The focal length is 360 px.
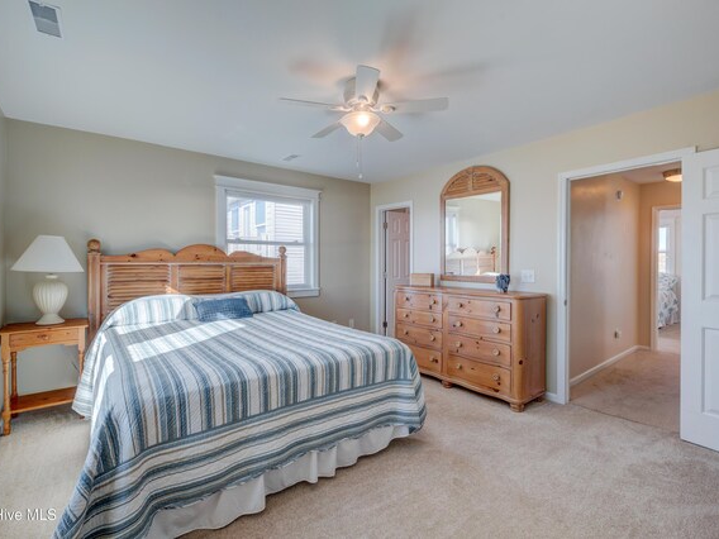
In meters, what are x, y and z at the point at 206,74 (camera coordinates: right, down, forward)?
(-0.99, -1.27, 2.28)

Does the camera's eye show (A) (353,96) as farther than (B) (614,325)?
No

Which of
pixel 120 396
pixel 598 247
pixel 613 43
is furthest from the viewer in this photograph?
pixel 598 247

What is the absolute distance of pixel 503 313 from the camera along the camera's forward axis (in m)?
3.30

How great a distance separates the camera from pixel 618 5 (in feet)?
5.63

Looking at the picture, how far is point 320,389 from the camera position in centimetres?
213

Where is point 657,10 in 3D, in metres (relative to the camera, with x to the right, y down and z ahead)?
(1.42, -1.24, 1.75)

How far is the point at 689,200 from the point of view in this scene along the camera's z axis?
265 centimetres

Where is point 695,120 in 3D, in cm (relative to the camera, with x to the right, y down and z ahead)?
(244, -108, 268)

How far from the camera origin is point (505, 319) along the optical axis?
3.28m

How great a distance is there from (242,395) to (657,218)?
5978mm

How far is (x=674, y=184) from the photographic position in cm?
502

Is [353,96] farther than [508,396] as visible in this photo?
No

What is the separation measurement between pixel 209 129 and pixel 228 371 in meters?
2.39

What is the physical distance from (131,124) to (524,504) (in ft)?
13.4

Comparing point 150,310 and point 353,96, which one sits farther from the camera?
point 150,310

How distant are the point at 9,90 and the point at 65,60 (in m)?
0.82

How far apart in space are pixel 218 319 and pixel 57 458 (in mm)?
1462

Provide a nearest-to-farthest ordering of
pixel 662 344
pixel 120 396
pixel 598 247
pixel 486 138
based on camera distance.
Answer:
pixel 120 396
pixel 486 138
pixel 598 247
pixel 662 344

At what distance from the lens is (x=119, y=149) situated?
348cm

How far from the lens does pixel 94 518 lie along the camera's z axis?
1353 millimetres

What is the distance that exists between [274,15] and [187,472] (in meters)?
2.22

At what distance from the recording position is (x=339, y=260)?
17.2 feet
